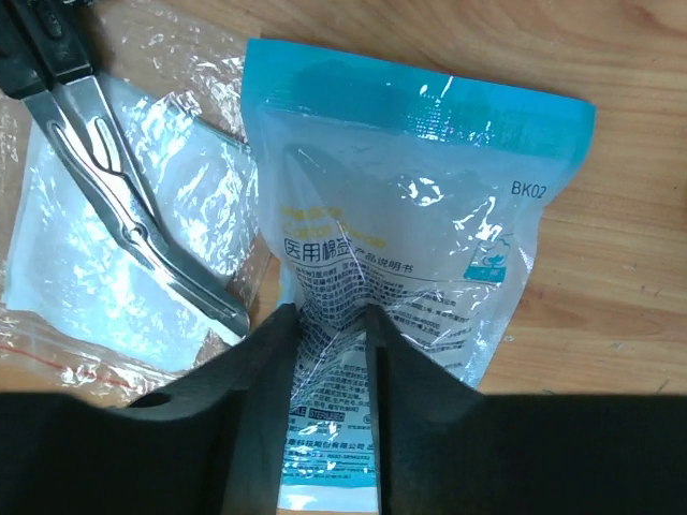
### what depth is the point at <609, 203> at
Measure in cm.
Roughly 13.6 cm.

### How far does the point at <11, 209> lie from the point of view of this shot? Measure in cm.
Depth: 14.3 cm.

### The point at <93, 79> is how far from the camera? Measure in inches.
About 4.8 in.

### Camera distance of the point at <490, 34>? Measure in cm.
I'd estimate 11.6 cm.

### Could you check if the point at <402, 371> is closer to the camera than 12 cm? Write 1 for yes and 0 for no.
1

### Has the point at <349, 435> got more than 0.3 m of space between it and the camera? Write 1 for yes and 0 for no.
0

